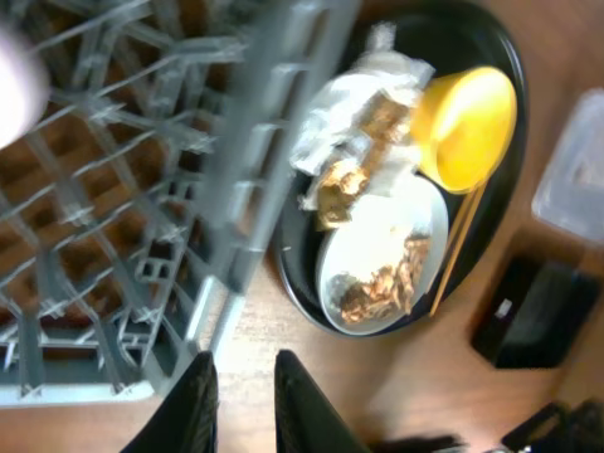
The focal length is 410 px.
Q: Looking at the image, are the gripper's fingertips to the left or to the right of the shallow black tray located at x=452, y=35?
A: left
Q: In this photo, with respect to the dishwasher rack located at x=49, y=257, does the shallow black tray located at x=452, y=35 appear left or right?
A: right
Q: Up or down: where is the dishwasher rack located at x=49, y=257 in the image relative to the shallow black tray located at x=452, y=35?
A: down
